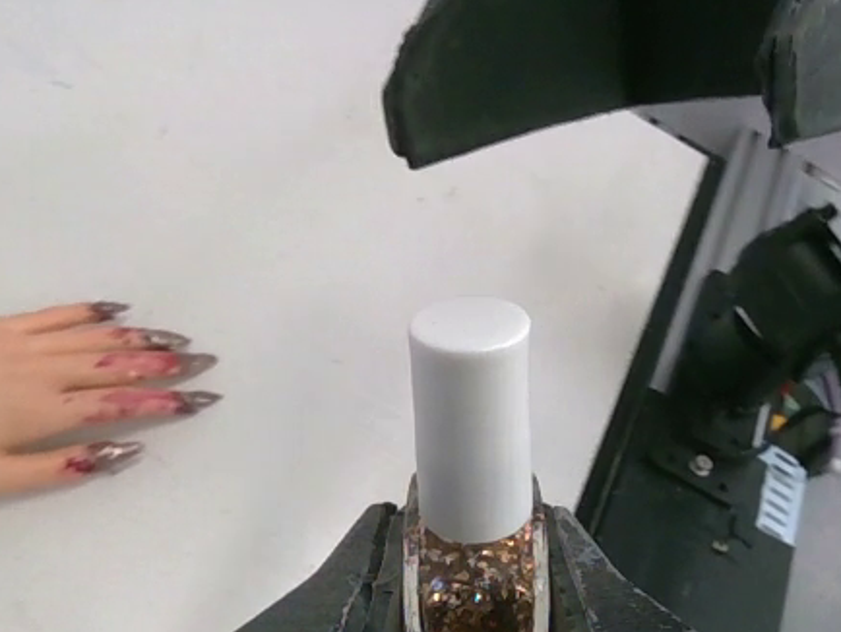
How far is the bottle @ 475,520 from me, looking through this camera? A rough figure will do.
Answer: The depth is 4 inches.
What's the depth of the white cap @ 469,332 in this frame? A rough figure will do.
Answer: About 4 inches from the camera.
